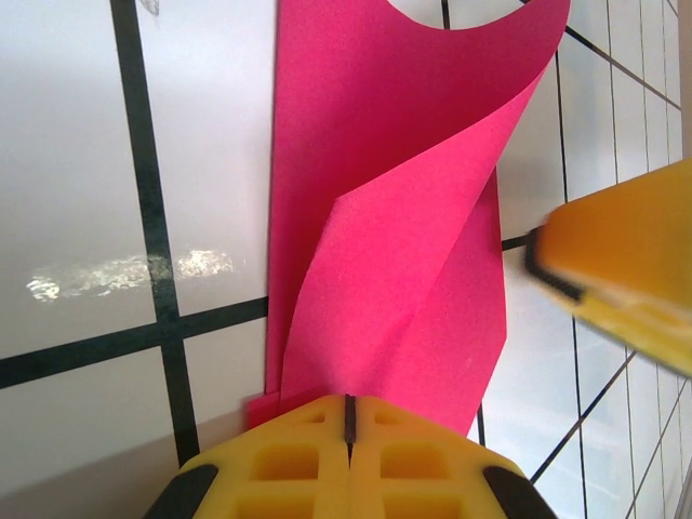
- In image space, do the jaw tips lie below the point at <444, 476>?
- nope
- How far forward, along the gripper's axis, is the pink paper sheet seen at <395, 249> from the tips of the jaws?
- 21mm
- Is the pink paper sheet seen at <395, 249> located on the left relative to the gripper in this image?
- nope
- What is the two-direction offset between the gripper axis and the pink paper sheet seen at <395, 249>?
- right by 10mm / up by 31mm
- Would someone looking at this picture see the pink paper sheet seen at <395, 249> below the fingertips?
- nope
